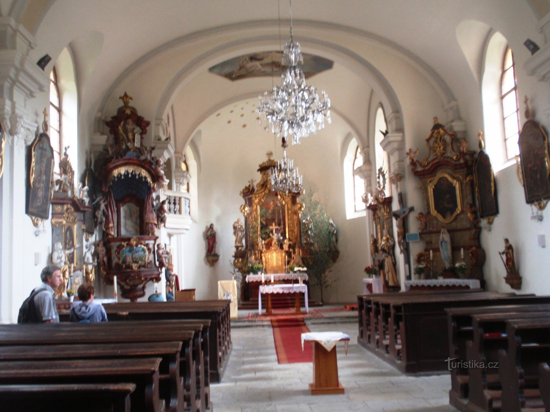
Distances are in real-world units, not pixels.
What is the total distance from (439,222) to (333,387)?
7.16 meters

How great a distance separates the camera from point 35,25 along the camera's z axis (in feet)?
24.5

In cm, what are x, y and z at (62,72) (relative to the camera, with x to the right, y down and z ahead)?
(-433, -271, 1016)

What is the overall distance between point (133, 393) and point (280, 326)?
882 centimetres

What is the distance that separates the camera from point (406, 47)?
1165 cm

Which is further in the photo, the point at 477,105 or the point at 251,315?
the point at 251,315

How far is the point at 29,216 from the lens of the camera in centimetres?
732

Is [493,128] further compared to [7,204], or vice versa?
[493,128]

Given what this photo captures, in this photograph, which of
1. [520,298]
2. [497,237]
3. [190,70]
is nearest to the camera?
[520,298]

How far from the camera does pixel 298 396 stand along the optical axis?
5.05 m

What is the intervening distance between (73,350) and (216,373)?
128 inches

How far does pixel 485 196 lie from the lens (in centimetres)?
1058

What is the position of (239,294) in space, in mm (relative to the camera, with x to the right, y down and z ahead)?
(-1263, 3121, 17562)

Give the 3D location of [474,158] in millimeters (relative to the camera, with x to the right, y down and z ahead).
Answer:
(4439, -1069, 11117)

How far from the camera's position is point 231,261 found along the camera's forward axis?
18.2 meters

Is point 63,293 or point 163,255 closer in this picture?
point 63,293

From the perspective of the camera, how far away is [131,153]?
1070 cm

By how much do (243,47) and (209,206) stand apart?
814cm

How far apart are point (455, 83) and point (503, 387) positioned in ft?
30.6

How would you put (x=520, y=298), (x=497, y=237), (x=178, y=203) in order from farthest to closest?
(x=178, y=203)
(x=497, y=237)
(x=520, y=298)

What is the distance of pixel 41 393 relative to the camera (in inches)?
77.9

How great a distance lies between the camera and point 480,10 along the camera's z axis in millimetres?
9336

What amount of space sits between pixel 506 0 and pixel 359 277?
10557 millimetres
